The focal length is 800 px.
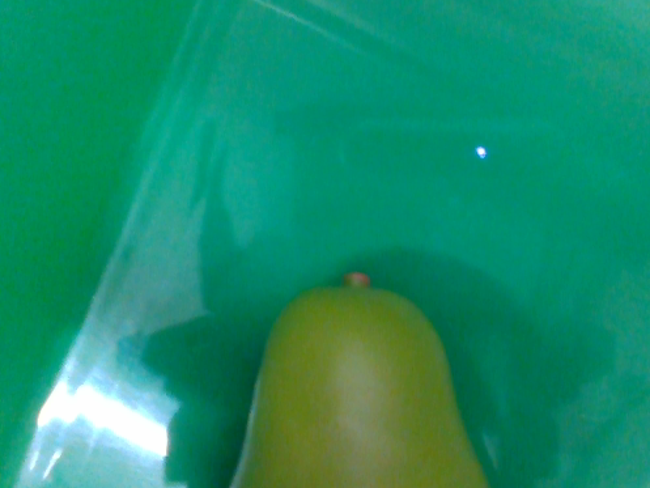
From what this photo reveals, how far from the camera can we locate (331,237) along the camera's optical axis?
0.155m

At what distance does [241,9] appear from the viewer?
15.1cm

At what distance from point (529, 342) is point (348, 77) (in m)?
0.062

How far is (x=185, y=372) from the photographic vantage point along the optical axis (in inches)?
6.28

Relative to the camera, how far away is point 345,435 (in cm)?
12.7

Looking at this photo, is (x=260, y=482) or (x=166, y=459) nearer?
(x=260, y=482)

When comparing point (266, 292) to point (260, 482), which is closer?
point (260, 482)

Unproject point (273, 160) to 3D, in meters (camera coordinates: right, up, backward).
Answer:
(-0.010, 0.016, -0.154)

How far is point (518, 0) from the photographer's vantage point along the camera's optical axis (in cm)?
14.8

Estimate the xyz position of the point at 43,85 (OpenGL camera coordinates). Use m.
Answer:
(-0.040, 0.023, -0.118)

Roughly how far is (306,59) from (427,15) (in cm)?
2.4

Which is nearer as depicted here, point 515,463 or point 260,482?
point 260,482

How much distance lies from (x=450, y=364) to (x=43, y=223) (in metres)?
0.079

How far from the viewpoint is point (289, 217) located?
15.5cm

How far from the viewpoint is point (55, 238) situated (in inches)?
5.55

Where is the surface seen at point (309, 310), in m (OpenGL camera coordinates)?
(-0.003, -0.012, -0.140)

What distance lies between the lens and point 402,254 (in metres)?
0.154

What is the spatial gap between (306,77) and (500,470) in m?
0.086

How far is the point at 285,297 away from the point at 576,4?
0.256 ft

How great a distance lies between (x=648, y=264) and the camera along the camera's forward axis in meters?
0.152

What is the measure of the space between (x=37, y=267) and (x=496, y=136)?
0.282 feet
